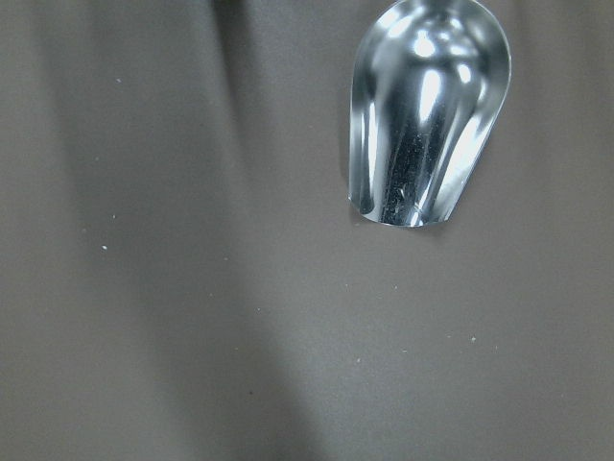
Question: Along the viewing direction, how far away is the metal scoop at <427, 105>? Reply in plain English.
Answer: I'd say 28.5 cm.

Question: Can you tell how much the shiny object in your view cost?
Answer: No, I can't tell its price from the photo.

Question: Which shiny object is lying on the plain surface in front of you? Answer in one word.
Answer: Scoop

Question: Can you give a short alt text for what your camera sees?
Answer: A shiny metal scoop lies on a plain grey-brown surface with soft shadows and a few small specks.

Question: How much distance lies between the metal scoop at <427, 105> and the point at <464, 323>, point to point? Reply in plain English.
Answer: My estimate is 15.7 cm.

